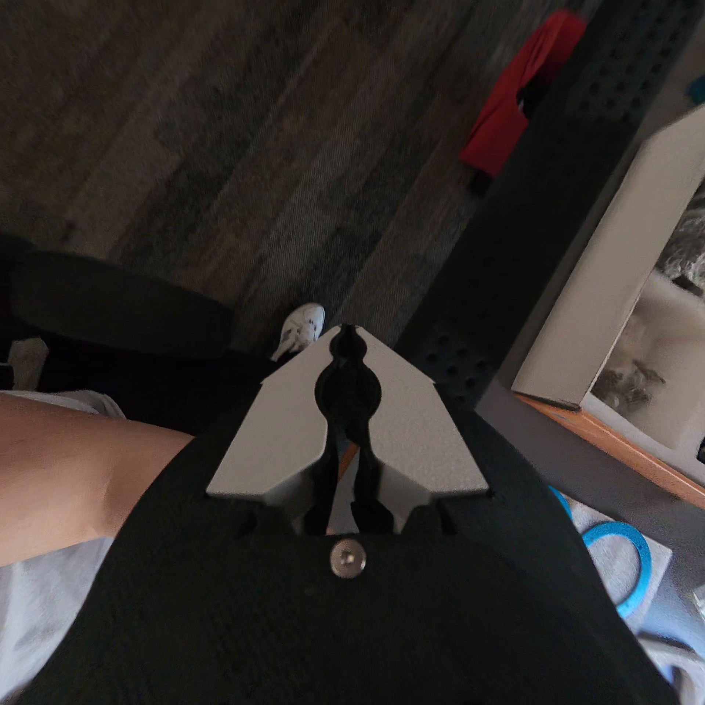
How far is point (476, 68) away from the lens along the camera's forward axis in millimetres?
1042

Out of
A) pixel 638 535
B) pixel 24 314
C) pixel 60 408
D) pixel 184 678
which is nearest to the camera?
pixel 184 678

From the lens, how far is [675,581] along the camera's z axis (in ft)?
1.202

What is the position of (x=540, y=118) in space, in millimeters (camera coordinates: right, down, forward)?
(194, -241, 305)

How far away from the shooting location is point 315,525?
11.05 inches

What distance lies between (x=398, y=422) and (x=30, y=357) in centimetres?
117.4

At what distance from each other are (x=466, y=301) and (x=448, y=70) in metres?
1.202

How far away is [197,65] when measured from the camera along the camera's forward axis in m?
0.904

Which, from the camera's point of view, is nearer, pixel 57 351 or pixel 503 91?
pixel 57 351

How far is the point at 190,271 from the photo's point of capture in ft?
3.047

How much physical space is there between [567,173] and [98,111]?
1.238m

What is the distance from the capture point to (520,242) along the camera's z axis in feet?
0.988

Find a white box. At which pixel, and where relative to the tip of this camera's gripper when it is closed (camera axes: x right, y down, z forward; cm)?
(610, 286), offset (24.6, -4.9, 12.7)

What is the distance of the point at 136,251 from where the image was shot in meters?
0.902

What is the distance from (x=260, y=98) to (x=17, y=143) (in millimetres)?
703

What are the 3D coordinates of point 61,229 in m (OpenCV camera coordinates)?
(-0.855, -0.362, 0.869)

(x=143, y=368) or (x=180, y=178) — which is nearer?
(x=143, y=368)

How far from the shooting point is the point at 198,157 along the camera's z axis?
3.007ft
